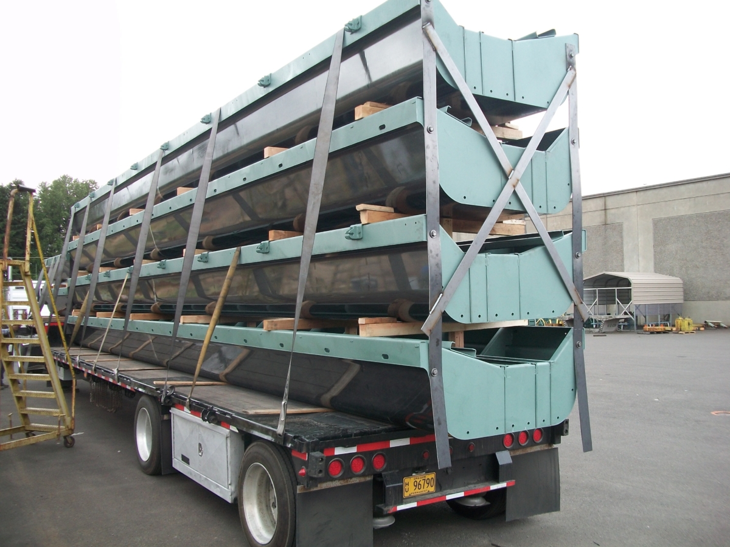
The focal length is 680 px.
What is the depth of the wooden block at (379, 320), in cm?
485.6
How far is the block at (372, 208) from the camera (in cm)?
476.1
